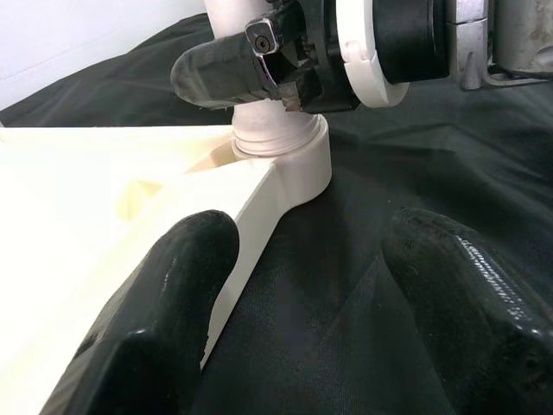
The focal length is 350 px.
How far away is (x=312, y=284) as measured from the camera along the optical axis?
0.171 metres

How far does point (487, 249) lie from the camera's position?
0.226 feet

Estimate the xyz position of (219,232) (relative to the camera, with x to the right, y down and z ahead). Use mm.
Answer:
(-16, 7, 90)

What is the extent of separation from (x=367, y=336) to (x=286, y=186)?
95mm

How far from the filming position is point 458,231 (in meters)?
0.075

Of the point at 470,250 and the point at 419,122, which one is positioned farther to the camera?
the point at 419,122

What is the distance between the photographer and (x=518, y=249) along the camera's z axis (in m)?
0.159

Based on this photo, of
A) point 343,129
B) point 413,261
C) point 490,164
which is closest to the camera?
point 413,261

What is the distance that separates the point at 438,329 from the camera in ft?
0.235

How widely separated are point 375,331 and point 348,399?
29 mm

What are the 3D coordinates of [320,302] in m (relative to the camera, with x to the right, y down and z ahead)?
(0.018, 0.044, 0.162)

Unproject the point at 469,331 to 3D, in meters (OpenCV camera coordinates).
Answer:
(0.034, 0.023, 0.063)

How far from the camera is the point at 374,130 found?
26.5 cm

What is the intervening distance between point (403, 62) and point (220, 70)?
0.074m

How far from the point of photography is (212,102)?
0.171 m

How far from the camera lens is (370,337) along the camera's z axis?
0.142 m

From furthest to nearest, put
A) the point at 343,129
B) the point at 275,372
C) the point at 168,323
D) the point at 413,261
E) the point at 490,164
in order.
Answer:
the point at 343,129 > the point at 490,164 > the point at 275,372 > the point at 413,261 > the point at 168,323

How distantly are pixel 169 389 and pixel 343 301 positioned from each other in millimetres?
108

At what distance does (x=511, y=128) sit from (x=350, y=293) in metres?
0.162

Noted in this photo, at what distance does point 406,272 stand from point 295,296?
3.55 inches

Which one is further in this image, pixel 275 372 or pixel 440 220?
pixel 275 372

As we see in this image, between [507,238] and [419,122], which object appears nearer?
[507,238]

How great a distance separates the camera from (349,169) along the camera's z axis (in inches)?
9.36
